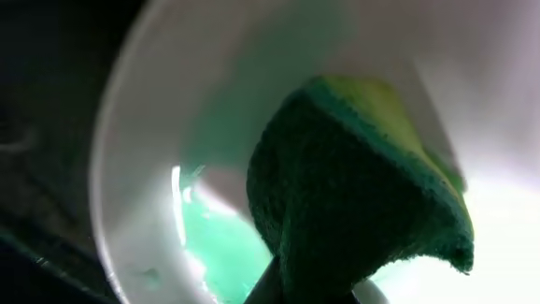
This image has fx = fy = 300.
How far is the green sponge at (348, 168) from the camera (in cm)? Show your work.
Physical size ≈ 4.9 cm
Endpoints: (322, 76), (377, 269)
Size in the image = √((377 - 322)² + (269 - 76)²) = 201 px
Depth = focal length × physical size / size in the image = 300 × 4.9 / 201 = 7.3 cm
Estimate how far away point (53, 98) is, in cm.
7.5
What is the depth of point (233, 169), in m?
0.090
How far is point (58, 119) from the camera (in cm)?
7.8
